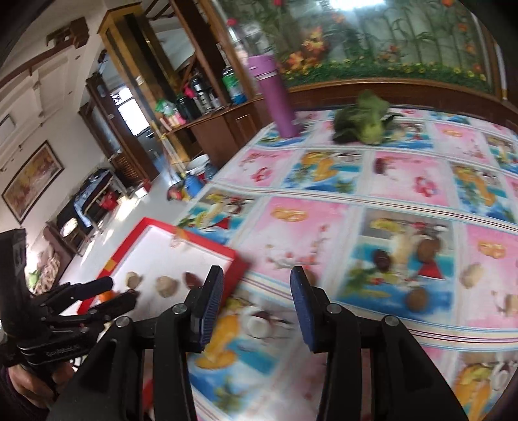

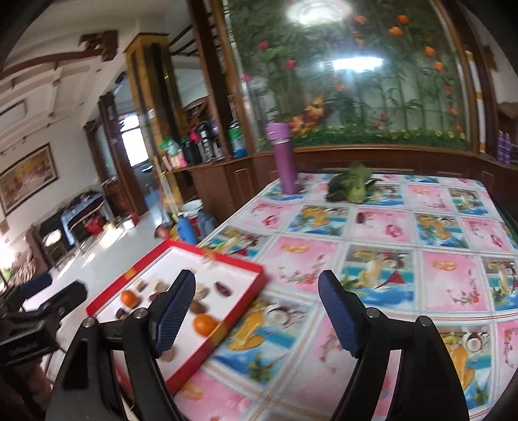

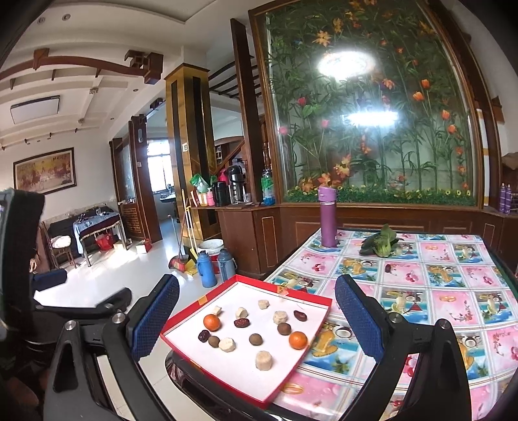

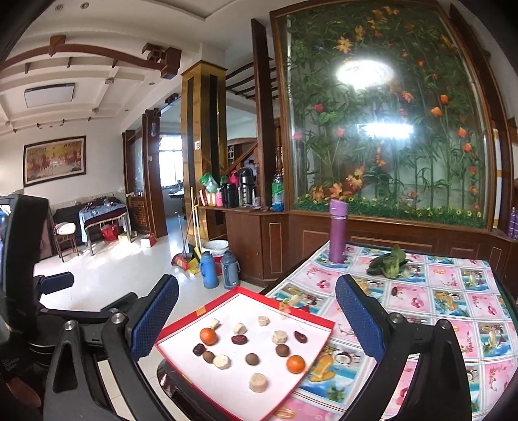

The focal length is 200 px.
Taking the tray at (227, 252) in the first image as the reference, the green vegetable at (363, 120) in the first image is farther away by 55 millimetres.
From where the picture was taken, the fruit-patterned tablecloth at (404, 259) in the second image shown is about 260 millimetres away.
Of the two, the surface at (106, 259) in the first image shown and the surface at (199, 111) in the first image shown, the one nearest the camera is the surface at (199, 111) in the first image shown.
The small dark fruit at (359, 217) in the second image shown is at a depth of 404 millimetres.
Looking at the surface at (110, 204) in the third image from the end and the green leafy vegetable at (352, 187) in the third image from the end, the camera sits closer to the green leafy vegetable at (352, 187) in the third image from the end.
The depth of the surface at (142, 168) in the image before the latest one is 3177 millimetres.
